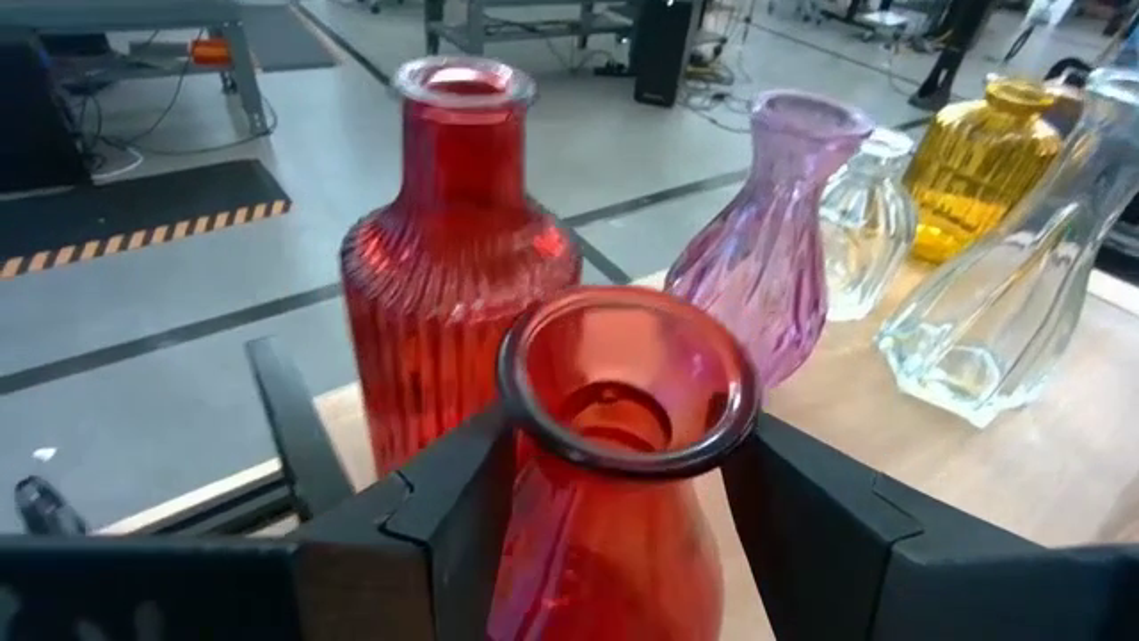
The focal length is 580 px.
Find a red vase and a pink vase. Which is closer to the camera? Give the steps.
Red vase: at (456, 255), depth ~ 12.6 cm
Pink vase: at (744, 273), depth ~ 19.2 cm
Comparison: 12.6 < 19.2
Answer: red vase
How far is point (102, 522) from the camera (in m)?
1.150
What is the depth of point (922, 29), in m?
4.172
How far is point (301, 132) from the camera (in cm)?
255.3
